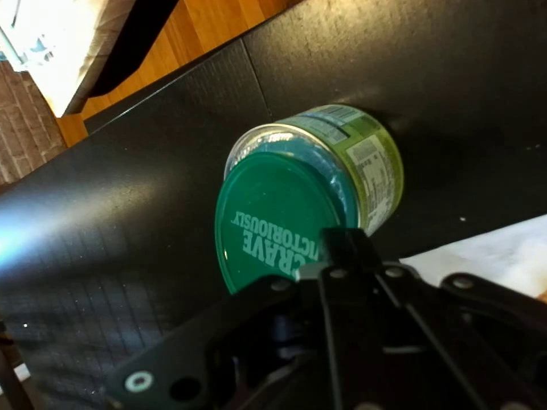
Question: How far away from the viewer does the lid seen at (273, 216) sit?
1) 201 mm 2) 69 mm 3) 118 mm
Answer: 1

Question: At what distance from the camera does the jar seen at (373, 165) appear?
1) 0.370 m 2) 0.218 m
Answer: 2

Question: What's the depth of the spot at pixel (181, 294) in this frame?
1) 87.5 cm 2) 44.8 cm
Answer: 2

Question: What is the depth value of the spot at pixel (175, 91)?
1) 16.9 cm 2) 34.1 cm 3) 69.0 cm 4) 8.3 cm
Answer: 2

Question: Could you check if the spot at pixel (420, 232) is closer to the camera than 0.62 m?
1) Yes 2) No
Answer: 1

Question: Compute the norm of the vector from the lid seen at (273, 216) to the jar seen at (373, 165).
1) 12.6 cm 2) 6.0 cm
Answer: 2

